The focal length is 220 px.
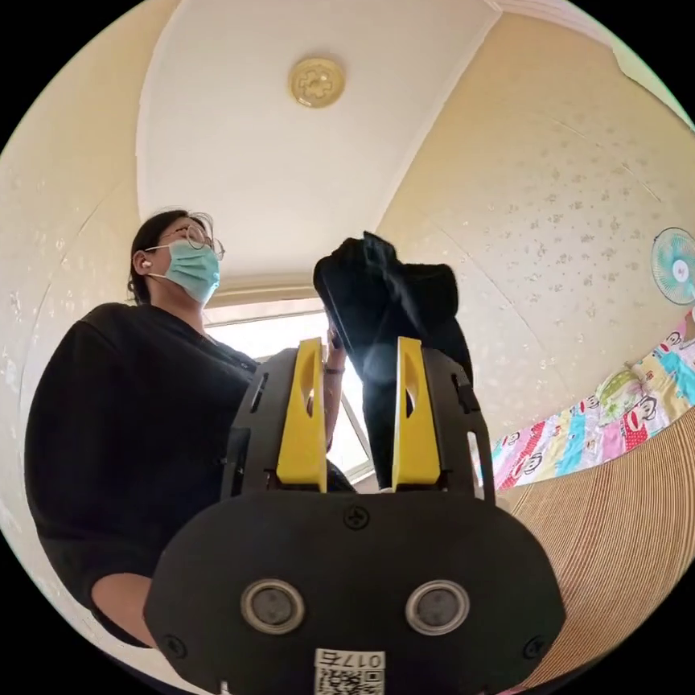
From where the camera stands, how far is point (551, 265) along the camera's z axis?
38.78 inches

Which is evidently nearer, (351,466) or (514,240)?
(514,240)

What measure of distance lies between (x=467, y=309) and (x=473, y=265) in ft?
1.173

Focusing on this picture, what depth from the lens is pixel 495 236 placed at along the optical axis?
1.263 meters

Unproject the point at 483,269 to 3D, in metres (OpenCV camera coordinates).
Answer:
(1.003, -0.577, 1.417)

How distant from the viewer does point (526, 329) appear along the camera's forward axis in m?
1.254

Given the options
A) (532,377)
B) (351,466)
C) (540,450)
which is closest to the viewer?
(540,450)

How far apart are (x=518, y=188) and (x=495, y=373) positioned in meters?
1.387

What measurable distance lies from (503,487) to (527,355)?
931 millimetres

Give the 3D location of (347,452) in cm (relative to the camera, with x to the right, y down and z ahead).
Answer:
(-0.2, 103.0, 207.9)

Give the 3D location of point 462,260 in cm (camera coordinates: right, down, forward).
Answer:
(90.4, -68.4, 154.8)

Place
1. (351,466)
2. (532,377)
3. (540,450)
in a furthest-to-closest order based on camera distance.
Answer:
1. (351,466)
2. (532,377)
3. (540,450)

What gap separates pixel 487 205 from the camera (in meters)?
1.233

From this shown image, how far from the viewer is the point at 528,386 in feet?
4.322

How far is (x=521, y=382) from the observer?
4.464ft

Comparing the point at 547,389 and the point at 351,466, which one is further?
the point at 351,466

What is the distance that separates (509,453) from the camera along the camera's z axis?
1186 millimetres

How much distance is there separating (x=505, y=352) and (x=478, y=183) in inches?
51.15

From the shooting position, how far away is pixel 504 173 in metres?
1.030

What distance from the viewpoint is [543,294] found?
3.557 ft

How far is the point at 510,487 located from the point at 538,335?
990mm

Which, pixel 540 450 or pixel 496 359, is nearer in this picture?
pixel 540 450

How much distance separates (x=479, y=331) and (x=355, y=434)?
5.070ft
